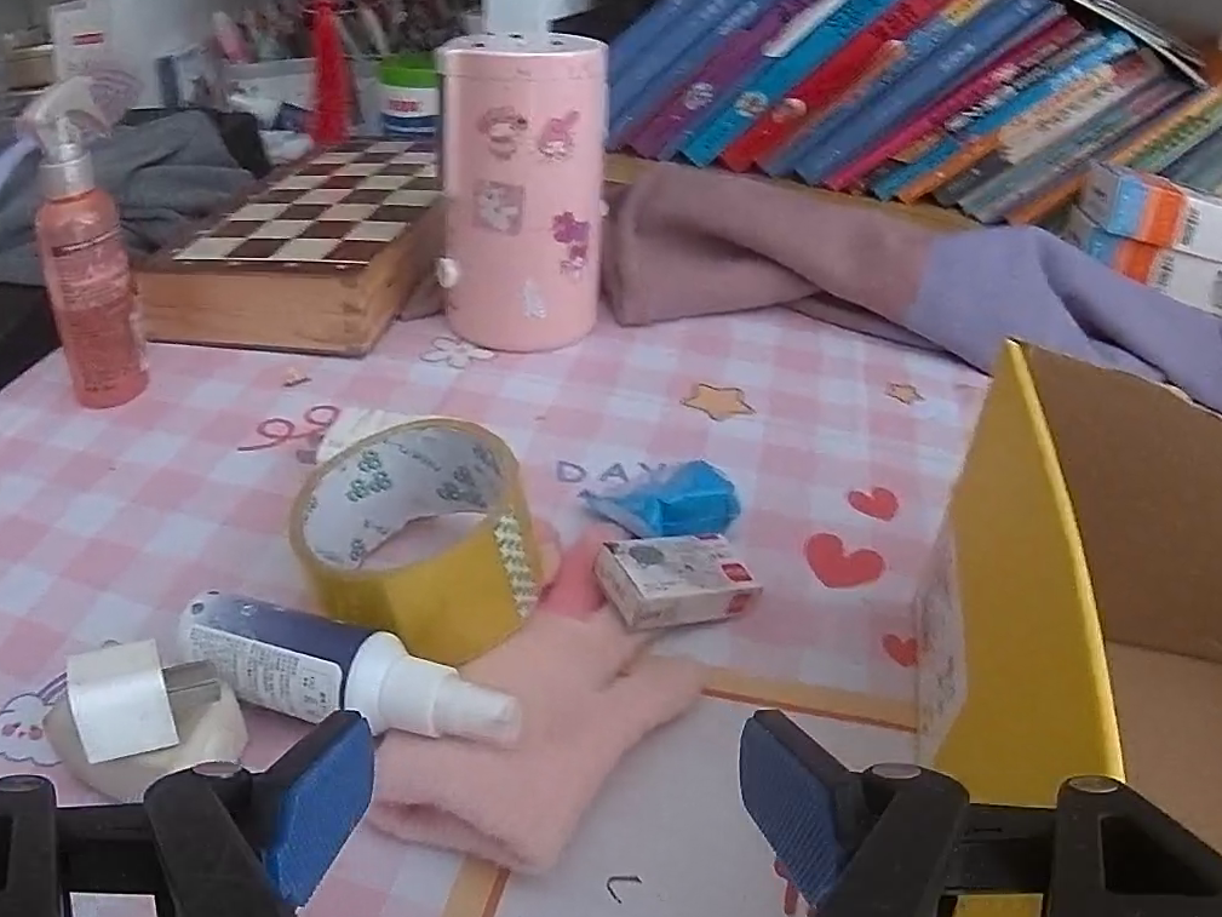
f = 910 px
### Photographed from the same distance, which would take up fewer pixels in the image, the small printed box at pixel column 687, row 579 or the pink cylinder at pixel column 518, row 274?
the small printed box

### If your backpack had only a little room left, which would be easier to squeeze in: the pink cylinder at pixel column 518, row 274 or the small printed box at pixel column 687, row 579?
the small printed box

